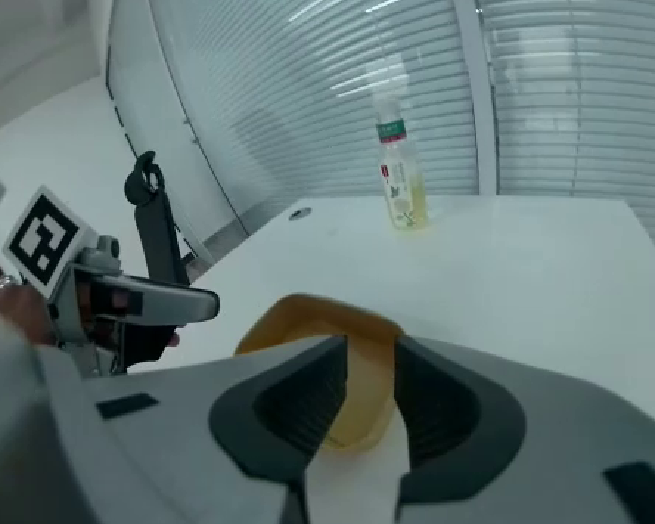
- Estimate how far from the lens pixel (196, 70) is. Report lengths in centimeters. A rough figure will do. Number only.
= 60
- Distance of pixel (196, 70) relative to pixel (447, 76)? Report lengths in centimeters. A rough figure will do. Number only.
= 85
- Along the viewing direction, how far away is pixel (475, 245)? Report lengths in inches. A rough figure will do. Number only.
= 10
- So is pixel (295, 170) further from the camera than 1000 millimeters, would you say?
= no
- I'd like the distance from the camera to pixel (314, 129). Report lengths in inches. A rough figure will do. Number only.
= 20
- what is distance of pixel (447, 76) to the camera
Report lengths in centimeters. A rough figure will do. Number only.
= 26
